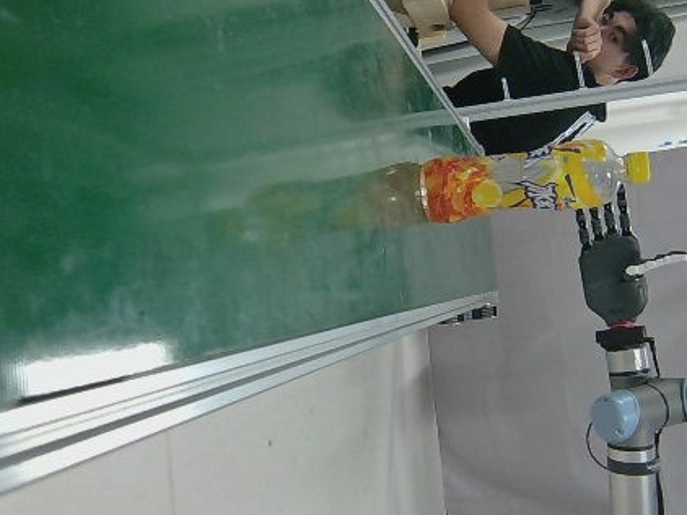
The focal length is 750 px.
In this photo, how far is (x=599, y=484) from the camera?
5.292 ft

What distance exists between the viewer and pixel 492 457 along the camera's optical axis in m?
1.68

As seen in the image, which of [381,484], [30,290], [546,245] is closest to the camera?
[30,290]

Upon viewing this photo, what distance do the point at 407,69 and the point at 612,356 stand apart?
741 millimetres

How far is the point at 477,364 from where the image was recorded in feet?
5.52

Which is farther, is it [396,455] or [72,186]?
[396,455]

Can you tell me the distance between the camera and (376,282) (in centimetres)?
52.4

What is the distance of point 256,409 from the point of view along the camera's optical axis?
0.80 m

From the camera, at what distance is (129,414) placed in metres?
0.23

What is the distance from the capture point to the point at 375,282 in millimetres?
519

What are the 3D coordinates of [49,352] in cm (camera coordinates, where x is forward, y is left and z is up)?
(19.2, 7.2, -2.4)

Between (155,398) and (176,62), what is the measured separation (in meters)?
0.12

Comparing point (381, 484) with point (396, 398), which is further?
point (396, 398)

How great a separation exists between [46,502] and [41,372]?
1.132 ft

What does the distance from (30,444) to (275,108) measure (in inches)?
8.46

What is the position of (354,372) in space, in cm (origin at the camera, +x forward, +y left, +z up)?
(112.7, -1.6, -17.2)

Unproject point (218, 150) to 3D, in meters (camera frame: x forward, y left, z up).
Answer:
(0.295, 0.048, 0.041)

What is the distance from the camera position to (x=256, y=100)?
339 millimetres

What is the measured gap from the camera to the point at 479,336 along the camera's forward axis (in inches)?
66.19

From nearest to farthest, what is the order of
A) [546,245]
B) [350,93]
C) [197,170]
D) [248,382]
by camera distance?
[197,170] < [248,382] < [350,93] < [546,245]

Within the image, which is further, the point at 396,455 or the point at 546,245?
the point at 546,245

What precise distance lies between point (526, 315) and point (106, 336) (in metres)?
1.51

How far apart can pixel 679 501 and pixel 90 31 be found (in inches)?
64.98
